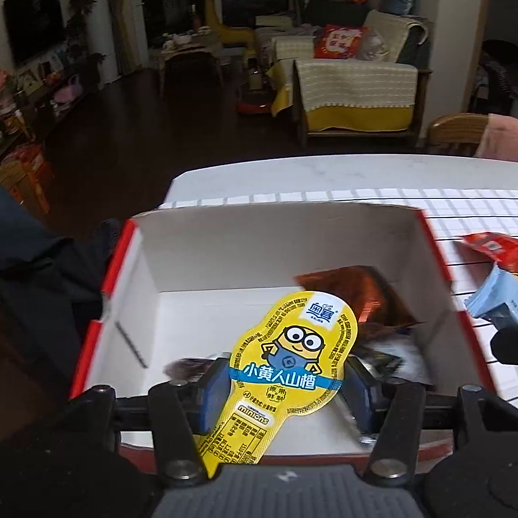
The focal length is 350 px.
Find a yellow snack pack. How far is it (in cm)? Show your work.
Location: (290, 368)
Edge pixels: (235, 344), (303, 415)
Span in the image = √((303 - 235)² + (415 - 344)²) = 98 px
True span ≈ 4.5 cm
Distance from the camera = focal length · true span / span in the image = 350 · 4.5 / 98 = 16.1 cm
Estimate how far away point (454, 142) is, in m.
0.75
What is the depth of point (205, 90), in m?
2.91
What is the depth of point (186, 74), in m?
3.33
